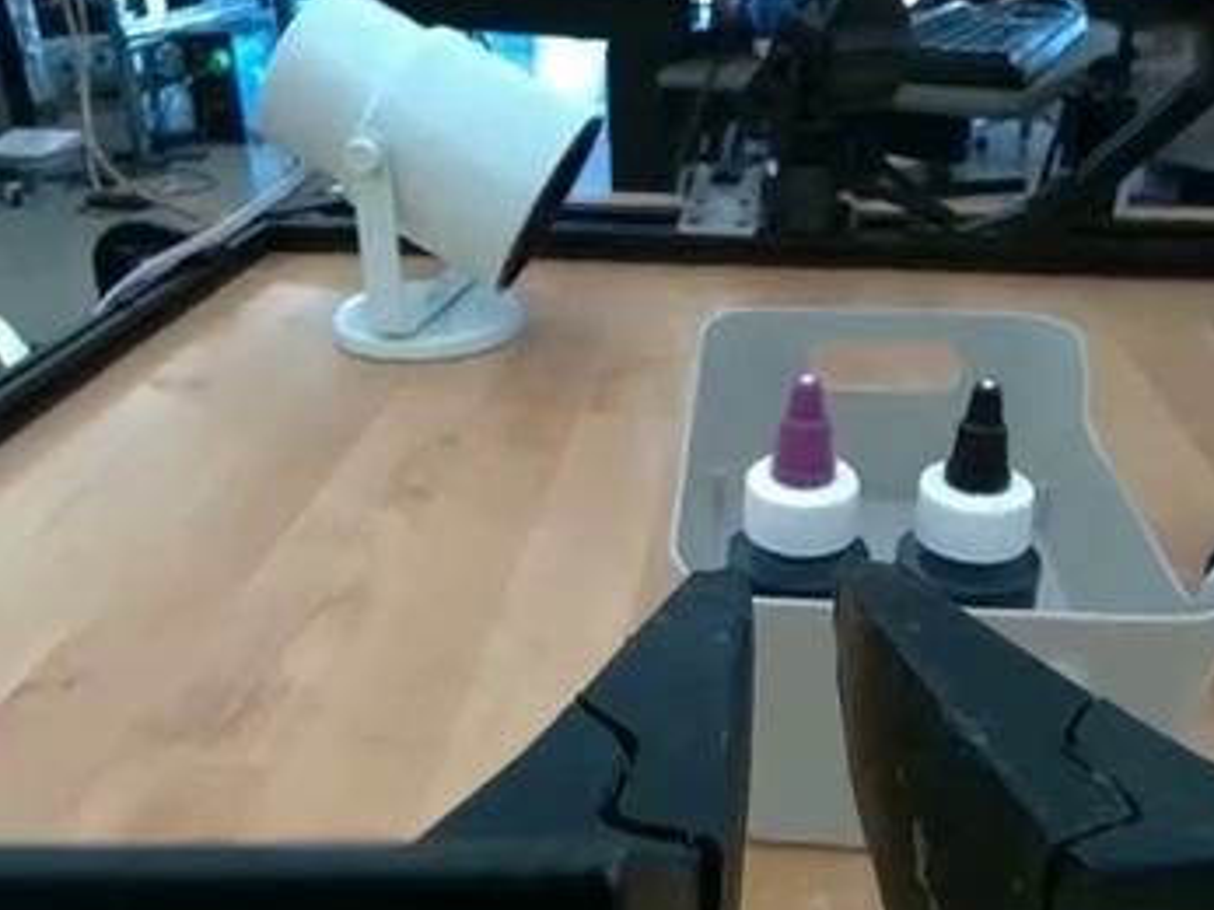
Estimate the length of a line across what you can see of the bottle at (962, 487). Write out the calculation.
Physical size ≈ 2.8 cm
Edges: (921, 475), (1035, 509)
Size in the image = √((1035 − 921)² + (509 − 475)²) = 119 px
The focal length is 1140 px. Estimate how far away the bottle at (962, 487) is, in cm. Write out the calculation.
Depth = focal length × physical size / size in the image = 1140 × 2.8 / 119 = 26.8 cm
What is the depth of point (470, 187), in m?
0.561
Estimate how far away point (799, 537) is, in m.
0.266
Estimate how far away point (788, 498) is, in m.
0.267
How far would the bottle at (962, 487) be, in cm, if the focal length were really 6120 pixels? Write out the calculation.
Depth = focal length × physical size / size in the image = 6120 × 2.8 / 119 = 144.0 cm
